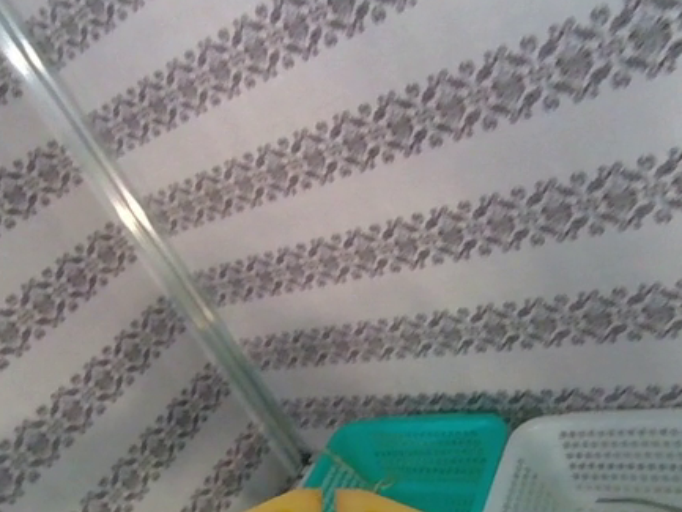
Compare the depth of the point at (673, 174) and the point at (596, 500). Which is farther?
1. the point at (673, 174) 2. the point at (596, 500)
2
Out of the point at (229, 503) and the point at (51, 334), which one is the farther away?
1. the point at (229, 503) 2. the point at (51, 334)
1
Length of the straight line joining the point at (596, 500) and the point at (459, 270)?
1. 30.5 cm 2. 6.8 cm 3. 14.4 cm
1
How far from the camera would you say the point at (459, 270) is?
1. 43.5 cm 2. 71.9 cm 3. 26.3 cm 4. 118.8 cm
2
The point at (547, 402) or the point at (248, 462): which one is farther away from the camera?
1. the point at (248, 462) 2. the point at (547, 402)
1
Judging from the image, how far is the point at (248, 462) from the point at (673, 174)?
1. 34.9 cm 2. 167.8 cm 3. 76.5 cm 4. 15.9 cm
3
